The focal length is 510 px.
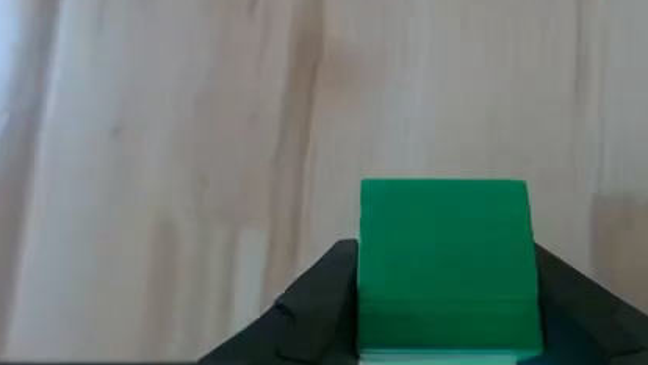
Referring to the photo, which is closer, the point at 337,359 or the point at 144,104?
the point at 337,359

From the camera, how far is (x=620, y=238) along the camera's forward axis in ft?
0.42

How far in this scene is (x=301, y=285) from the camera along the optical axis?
0.08 m

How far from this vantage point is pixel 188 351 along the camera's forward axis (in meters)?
0.16

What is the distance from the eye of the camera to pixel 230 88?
167 mm

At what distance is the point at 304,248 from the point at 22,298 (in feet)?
0.32

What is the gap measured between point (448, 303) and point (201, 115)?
0.383ft

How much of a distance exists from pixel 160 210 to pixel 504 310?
0.405ft

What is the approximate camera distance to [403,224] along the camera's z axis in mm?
82

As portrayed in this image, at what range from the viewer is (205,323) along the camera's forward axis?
161mm

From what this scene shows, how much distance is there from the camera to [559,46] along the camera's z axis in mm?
139

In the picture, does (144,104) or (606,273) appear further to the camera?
(144,104)

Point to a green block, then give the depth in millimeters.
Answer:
(443, 268), 78 millimeters

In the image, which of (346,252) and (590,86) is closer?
(346,252)

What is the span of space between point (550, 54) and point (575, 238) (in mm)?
53

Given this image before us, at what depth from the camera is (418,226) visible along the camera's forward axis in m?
0.08

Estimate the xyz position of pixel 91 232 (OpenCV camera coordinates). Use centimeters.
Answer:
(-7.5, 1.6, 17.6)

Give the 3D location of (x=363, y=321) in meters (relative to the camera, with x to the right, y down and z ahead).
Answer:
(0.006, 0.022, 0.078)
